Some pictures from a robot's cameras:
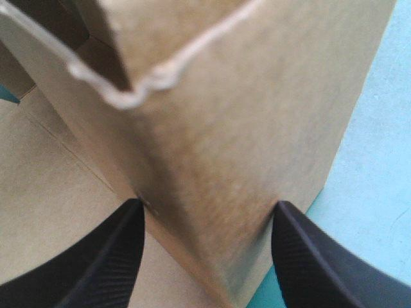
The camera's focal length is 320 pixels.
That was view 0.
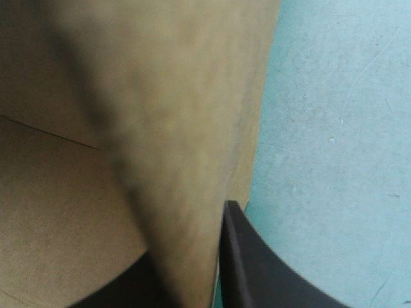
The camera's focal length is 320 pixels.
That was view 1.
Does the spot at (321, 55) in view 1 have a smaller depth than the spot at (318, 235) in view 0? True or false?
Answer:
False
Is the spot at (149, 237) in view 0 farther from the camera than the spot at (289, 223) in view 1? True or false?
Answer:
True
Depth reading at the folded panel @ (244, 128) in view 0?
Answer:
7.0 cm
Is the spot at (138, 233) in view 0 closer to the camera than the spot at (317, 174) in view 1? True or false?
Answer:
True
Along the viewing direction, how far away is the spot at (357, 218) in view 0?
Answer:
20.4 cm
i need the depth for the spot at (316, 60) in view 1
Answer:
24.4 cm
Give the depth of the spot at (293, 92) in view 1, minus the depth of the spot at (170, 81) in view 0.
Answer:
18.6 cm
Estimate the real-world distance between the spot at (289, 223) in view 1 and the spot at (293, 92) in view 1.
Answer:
9.7 cm
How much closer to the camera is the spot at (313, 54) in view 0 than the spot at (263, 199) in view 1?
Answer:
12.2 cm
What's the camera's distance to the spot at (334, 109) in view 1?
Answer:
22.2 cm
